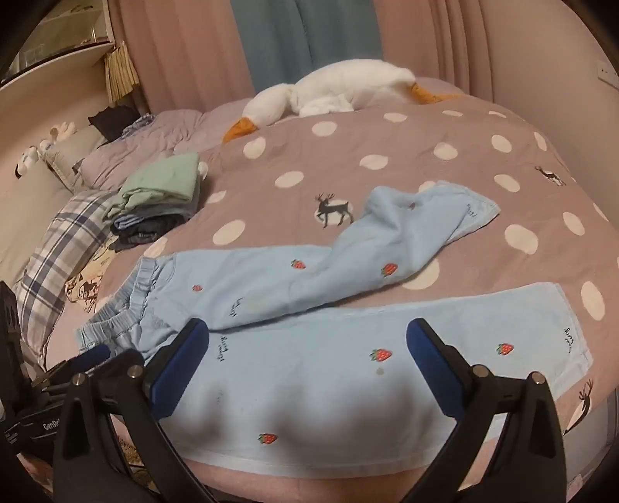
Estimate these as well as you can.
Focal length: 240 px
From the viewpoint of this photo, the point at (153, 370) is 2.4 inches away.
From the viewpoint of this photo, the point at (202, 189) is 15.0 inches away.
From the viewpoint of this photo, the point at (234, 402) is 5.1 inches away.
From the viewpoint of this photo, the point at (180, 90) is 34.3 inches away.
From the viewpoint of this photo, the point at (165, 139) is 19.1 inches away.
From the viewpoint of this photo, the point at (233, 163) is 17.7 inches away.
